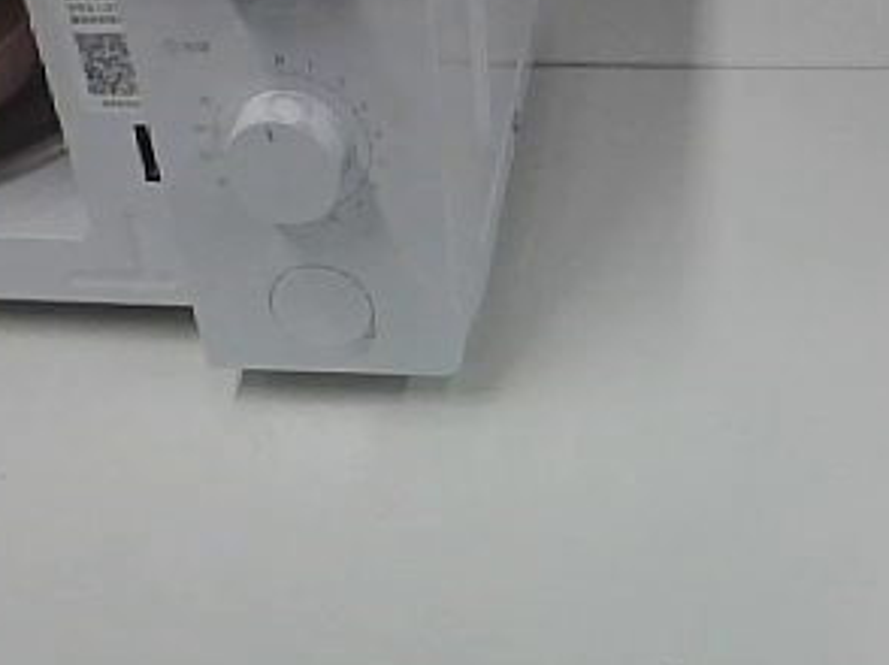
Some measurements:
Width across the round button located at x=325, y=309, please. (in centimetres)
Roughly 3.4 cm
